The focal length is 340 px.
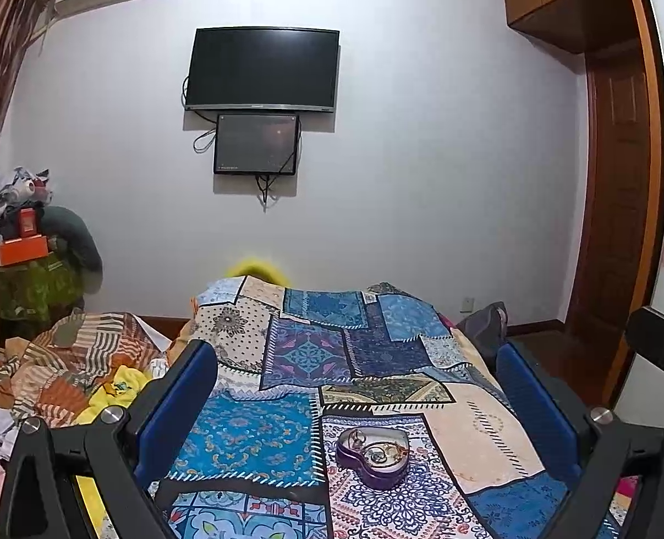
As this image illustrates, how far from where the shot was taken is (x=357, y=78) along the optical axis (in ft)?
4.926

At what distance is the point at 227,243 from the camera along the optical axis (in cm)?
164.1

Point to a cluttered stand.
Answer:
(35,273)

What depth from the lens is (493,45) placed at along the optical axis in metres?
1.513

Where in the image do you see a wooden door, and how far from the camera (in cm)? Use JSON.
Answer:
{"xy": [615, 223], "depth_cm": 149.2}

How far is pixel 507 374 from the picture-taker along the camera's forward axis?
0.332 feet

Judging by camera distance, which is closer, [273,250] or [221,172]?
[221,172]

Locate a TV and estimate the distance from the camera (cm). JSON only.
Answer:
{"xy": [262, 70], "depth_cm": 136.8}

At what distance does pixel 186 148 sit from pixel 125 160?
0.363 meters

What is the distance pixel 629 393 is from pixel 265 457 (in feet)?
4.512

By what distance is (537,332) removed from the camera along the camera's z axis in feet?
6.712

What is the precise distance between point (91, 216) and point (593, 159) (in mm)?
3065

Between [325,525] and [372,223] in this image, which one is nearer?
[325,525]

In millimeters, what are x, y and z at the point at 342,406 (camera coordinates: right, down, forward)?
(14, 227, 526)

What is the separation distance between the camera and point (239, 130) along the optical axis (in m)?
1.436

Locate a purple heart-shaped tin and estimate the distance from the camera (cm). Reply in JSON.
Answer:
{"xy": [372, 455], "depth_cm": 39.6}

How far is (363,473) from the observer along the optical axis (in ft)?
1.203

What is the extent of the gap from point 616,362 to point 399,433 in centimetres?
116.5

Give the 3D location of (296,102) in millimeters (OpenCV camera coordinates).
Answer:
(-175, -774, 1432)

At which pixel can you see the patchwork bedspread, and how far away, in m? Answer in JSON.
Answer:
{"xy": [258, 432], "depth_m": 0.460}

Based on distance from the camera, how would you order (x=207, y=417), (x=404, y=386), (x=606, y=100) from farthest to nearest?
(x=606, y=100)
(x=404, y=386)
(x=207, y=417)

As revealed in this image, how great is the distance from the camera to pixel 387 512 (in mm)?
317
